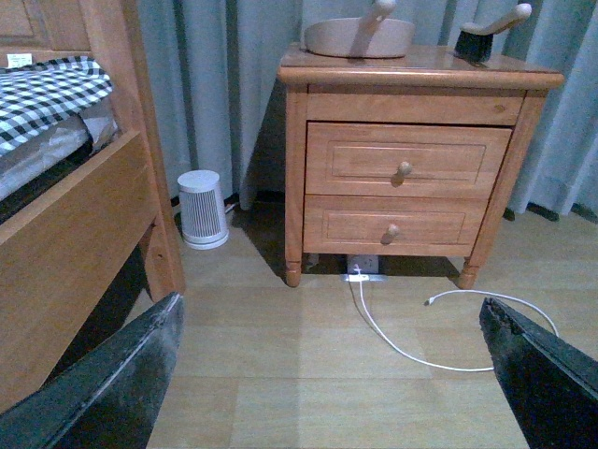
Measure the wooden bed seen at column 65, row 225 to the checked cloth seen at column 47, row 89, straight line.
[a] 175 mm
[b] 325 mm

[a] 175 mm

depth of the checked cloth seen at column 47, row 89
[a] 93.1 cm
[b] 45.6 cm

[b] 45.6 cm

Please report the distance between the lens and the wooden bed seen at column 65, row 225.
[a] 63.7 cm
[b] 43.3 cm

[b] 43.3 cm

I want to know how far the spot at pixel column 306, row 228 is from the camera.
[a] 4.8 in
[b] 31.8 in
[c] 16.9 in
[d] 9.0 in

[b] 31.8 in

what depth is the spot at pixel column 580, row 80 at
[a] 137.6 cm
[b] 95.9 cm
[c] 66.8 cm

[b] 95.9 cm

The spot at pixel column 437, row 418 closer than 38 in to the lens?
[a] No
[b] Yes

[b] Yes

